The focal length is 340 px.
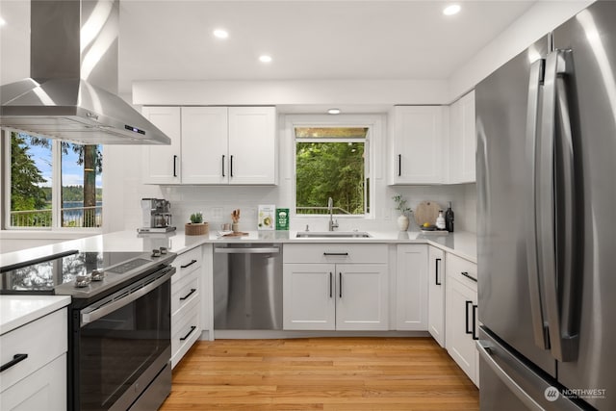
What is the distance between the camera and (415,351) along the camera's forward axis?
282 centimetres

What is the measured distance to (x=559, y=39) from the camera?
99cm

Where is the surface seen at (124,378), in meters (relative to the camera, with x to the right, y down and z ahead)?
(-0.86, 0.82, 1.59)

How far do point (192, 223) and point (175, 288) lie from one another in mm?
1003

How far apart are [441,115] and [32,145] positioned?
466 cm

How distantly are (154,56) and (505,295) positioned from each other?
2977mm

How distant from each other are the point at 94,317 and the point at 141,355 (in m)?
0.55

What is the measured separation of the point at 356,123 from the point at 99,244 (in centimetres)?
274

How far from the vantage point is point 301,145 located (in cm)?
388

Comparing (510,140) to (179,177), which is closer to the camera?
(510,140)

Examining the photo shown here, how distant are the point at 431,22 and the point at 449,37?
287 millimetres

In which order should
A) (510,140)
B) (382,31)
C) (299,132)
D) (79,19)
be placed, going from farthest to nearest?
(299,132), (382,31), (79,19), (510,140)

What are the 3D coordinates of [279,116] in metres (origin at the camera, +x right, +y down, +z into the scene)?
(-0.32, -1.00, 3.80)

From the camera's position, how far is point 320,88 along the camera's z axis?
334 cm

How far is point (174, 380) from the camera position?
2355 millimetres

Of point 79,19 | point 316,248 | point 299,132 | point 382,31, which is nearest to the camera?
point 79,19

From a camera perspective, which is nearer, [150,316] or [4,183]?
[150,316]

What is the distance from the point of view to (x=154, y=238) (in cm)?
296

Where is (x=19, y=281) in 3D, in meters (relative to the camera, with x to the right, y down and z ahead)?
(-1.20, 0.32, 1.40)

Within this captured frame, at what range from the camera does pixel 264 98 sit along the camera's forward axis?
3365 mm

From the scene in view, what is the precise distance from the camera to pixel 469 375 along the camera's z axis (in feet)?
7.31

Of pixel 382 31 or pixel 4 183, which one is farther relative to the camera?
pixel 4 183

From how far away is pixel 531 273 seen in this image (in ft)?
3.43
